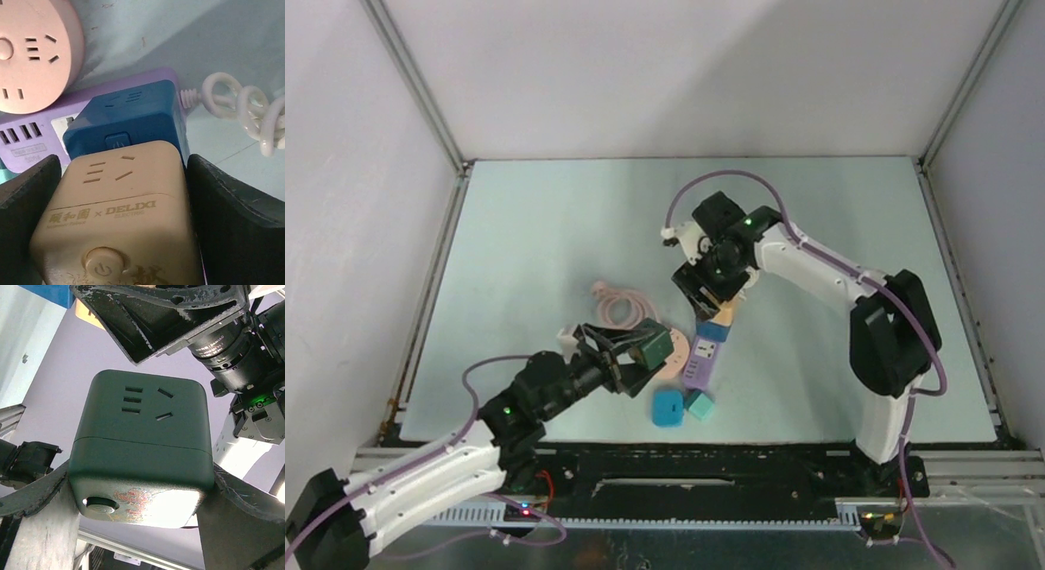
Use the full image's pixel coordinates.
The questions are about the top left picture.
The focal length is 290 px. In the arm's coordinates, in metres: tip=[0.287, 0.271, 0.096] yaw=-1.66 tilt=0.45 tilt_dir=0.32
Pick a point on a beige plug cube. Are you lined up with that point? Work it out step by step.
Beige plug cube: at (118, 213)
Spot straight below the gripper: (121, 160)
Error right in the image ≈ 0.010 m
Error up in the image ≈ 0.015 m (as if seen from straight overhead; perspective puts the point's pixel below the landing spot)
Image right, in the arm's axes = (cos(yaw), sin(yaw)) = (cos(-1.66), sin(-1.66)) = (-0.089, -0.996)
Image up, in the arm's axes = (-sin(yaw), cos(yaw)) = (0.996, -0.089)
Move = error right * image right + error up * image up = 0.010 * (-0.089, -0.996) + 0.015 * (0.996, -0.089) = (0.014, -0.011) m
Target = tip + move = (0.287, 0.271) + (0.014, -0.011) = (0.301, 0.260) m
Length of the move = sqrt(0.014^2 + (-0.011)^2) = 0.018 m
Lined up (within 0.02 m)? 0.018 < 0.02, so yes
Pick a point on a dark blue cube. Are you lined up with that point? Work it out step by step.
Dark blue cube: at (125, 116)
Spot straight below the gripper: (121, 160)
Error right in the image ≈ 0.001 m
Error up in the image ≈ 0.024 m
Image right, in the arm's axes = (cos(yaw), sin(yaw)) = (cos(-1.66), sin(-1.66)) = (-0.089, -0.996)
Image up, in the arm's axes = (-sin(yaw), cos(yaw)) = (0.996, -0.089)
Move = error right * image right + error up * image up = 0.001 * (-0.089, -0.996) + 0.024 * (0.996, -0.089) = (0.024, -0.003) m
Target = tip + move = (0.287, 0.271) + (0.024, -0.003) = (0.311, 0.268) m
Length of the move = sqrt(0.024^2 + (-0.003)^2) = 0.024 m
Lined up (within 0.02 m)? 0.024 >= 0.02, so no
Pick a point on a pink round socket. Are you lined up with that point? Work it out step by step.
Pink round socket: at (10, 40)
Spot straight below the gripper: (121, 160)
Error right in the image ≈ -0.089 m
Error up in the image ≈ 0.049 m
Image right, in the arm's axes = (cos(yaw), sin(yaw)) = (cos(-1.66), sin(-1.66)) = (-0.089, -0.996)
Image up, in the arm's axes = (-sin(yaw), cos(yaw)) = (0.996, -0.089)
Move = error right * image right + error up * image up = -0.089 * (-0.089, -0.996) + 0.049 * (0.996, -0.089) = (0.057, 0.084) m
Target = tip + move = (0.287, 0.271) + (0.057, 0.084) = (0.344, 0.355) m
Length of the move = sqrt(0.057^2 + 0.084^2) = 0.102 m
Lined up (within 0.02 m)? 0.102 >= 0.02, so no
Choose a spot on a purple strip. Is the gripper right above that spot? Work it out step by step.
Purple strip: at (32, 133)
Spot straight below the gripper: (121, 160)
Error right in the image ≈ -0.085 m
Error up in the image ≈ -0.023 m (as if seen from straight overhead; perspective puts the point's pixel above the landing spot)
Image right, in the arm's axes = (cos(yaw), sin(yaw)) = (cos(-1.66), sin(-1.66)) = (-0.089, -0.996)
Image up, in the arm's axes = (-sin(yaw), cos(yaw)) = (0.996, -0.089)
Move = error right * image right + error up * image up = -0.085 * (-0.089, -0.996) + (-0.023) * (0.996, -0.089) = (-0.015, 0.087) m
Target = tip + move = (0.287, 0.271) + (-0.015, 0.087) = (0.272, 0.358) m
Length of the move = sqrt((-0.015)^2 + 0.087^2) = 0.088 m
Lined up (within 0.02 m)? 0.088 >= 0.02, so no
